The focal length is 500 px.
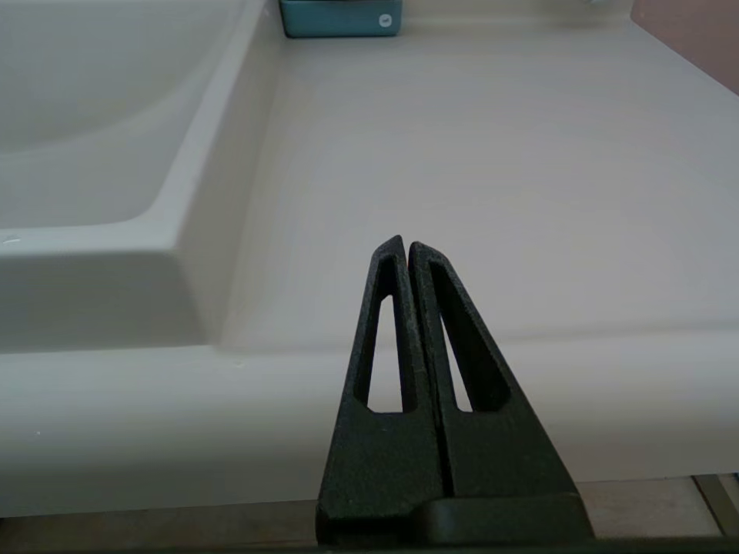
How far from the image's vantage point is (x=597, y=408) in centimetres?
19.1

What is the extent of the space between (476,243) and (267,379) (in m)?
0.132

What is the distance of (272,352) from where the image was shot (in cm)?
20.1

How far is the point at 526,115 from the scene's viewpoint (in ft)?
1.175

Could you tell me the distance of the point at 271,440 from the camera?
0.187m

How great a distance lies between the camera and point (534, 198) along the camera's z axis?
287 mm

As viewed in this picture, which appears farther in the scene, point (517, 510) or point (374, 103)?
point (374, 103)

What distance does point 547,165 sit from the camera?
31.0 centimetres

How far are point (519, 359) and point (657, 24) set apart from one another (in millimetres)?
542

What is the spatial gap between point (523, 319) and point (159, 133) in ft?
1.152

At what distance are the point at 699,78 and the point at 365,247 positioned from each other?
0.340 meters

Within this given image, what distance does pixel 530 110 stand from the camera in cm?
36.4

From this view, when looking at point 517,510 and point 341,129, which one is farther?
point 341,129

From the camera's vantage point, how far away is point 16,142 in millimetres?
450

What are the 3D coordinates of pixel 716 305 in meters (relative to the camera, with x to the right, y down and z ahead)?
(0.163, 0.013, 0.228)

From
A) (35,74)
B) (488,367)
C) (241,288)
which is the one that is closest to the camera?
(488,367)

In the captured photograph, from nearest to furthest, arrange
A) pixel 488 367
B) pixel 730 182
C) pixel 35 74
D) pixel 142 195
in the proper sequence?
1. pixel 488 367
2. pixel 730 182
3. pixel 142 195
4. pixel 35 74

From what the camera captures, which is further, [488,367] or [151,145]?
[151,145]

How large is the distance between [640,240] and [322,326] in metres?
0.175

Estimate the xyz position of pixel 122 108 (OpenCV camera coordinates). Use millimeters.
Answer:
(-219, -149, 437)

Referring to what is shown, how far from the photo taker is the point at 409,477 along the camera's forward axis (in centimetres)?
7.0

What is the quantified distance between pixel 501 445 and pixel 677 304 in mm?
200

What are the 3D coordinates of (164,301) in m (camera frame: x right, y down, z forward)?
(-0.078, 0.009, 0.189)
